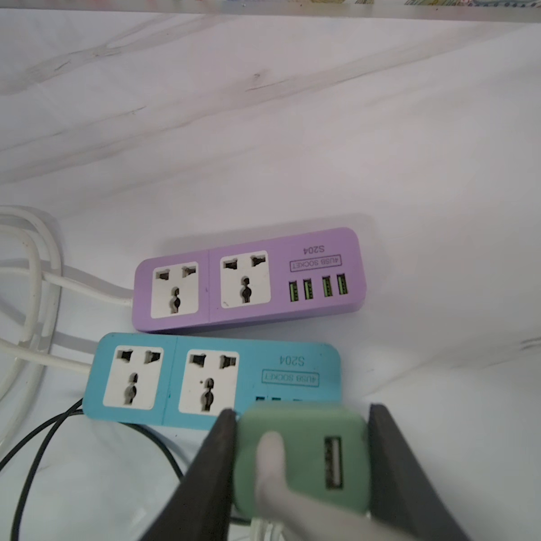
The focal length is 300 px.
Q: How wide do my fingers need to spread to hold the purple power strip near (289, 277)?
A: That'd be about 0.050 meters.
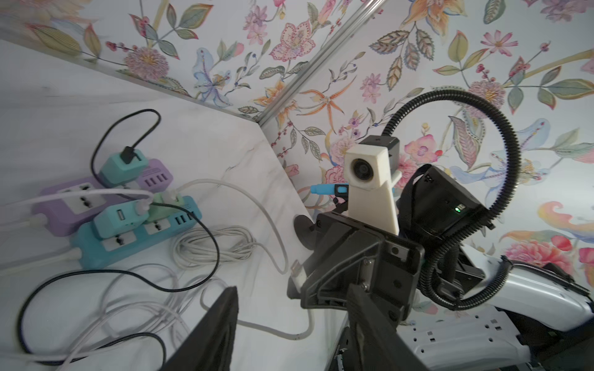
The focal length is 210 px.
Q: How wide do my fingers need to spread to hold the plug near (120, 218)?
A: That'd be about 0.032 meters.
